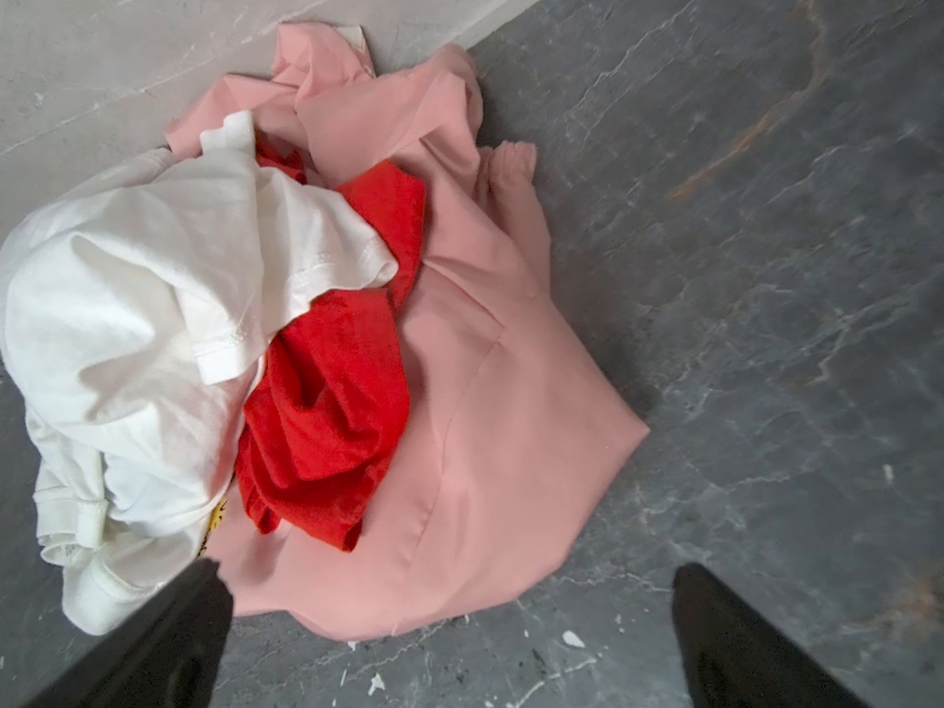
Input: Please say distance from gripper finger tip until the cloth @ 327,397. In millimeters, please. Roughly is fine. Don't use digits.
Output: one hundred forty-two millimetres
